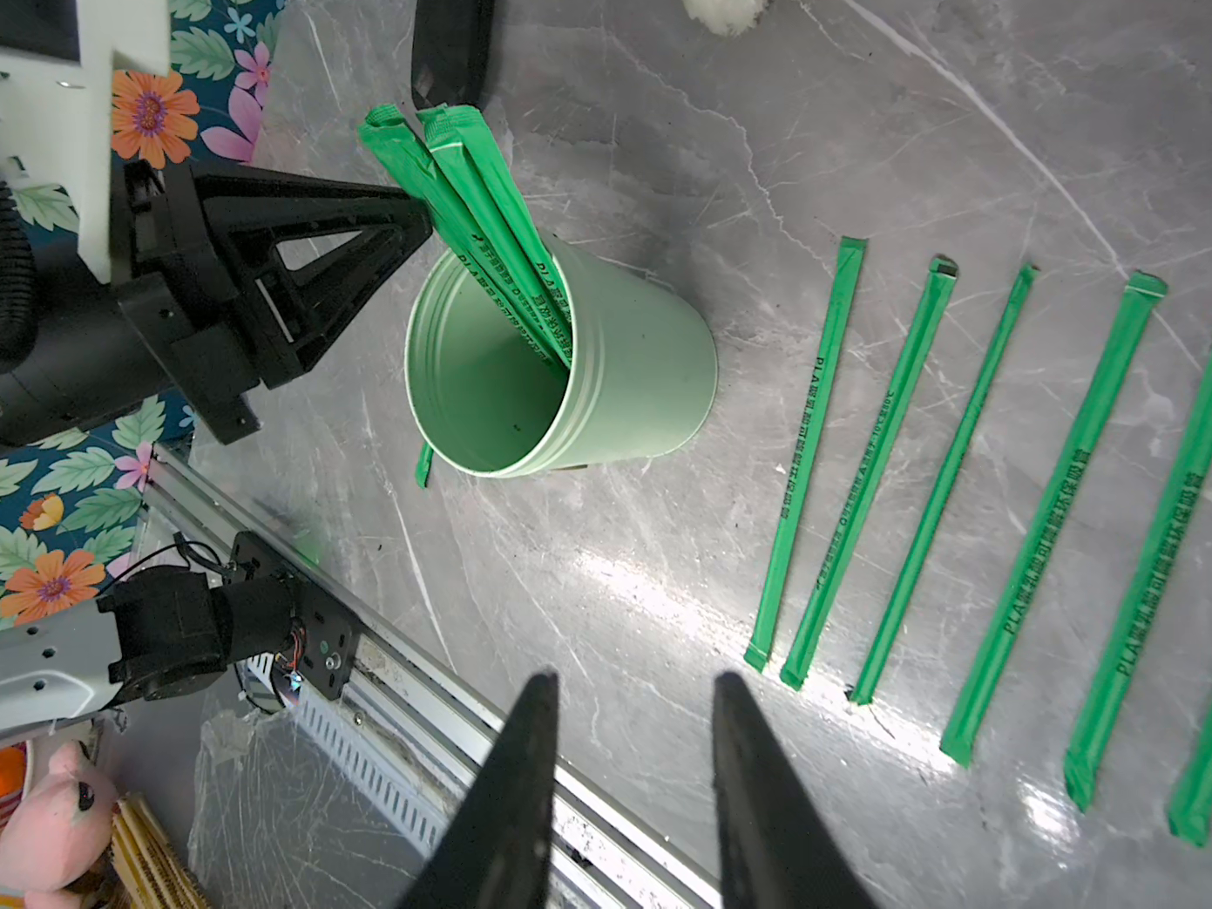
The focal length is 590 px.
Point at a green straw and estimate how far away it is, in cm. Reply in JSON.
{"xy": [1143, 289], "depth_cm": 26.9}
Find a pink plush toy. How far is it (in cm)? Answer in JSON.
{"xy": [57, 834], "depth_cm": 63.1}
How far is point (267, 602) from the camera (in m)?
0.531
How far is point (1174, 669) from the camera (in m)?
0.256
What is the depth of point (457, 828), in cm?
6.4
